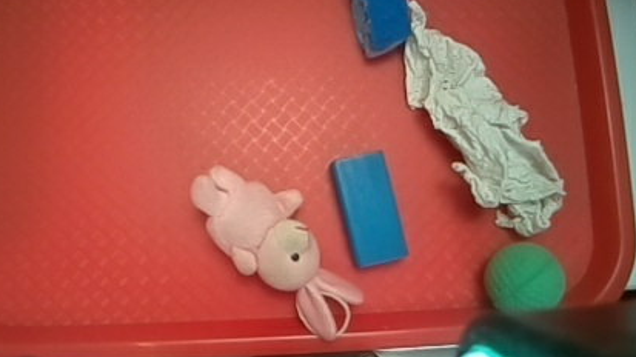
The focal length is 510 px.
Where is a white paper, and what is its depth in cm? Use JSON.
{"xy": [481, 128], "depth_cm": 27.6}
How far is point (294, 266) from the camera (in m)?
0.262
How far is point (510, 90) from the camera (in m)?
0.301
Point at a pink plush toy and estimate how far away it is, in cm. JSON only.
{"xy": [262, 237], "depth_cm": 26.5}
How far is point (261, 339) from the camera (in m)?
0.273
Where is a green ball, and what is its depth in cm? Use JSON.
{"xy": [524, 277], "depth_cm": 26.9}
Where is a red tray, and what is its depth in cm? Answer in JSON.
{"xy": [85, 65], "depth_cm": 28.9}
